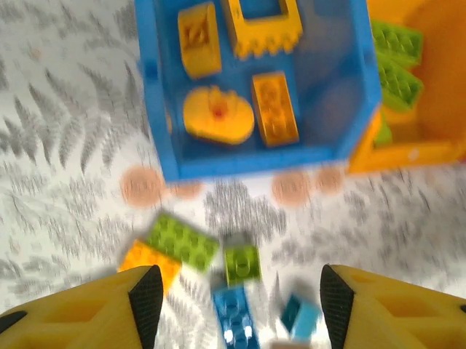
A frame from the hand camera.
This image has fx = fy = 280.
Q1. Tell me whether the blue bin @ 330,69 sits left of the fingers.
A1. no

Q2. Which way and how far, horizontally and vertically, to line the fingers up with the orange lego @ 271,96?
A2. Lining up the fingers on the orange lego @ 271,96 means moving them 32 mm to the right and 21 mm up.

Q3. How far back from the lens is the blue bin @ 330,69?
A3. The image puts the blue bin @ 330,69 at a depth of 225 mm.

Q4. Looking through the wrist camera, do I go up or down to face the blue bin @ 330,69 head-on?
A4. To point right at the blue bin @ 330,69, the image-frame shift for the gripper is up.

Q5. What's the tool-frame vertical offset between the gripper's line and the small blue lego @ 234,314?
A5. In the tool frame, the up-or-down offset from the tool line to the small blue lego @ 234,314 is 152 mm down.

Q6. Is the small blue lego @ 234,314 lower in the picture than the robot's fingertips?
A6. Yes.

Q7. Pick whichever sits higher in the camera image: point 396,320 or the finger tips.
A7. In the camera image, the finger tips appear higher than point 396,320.

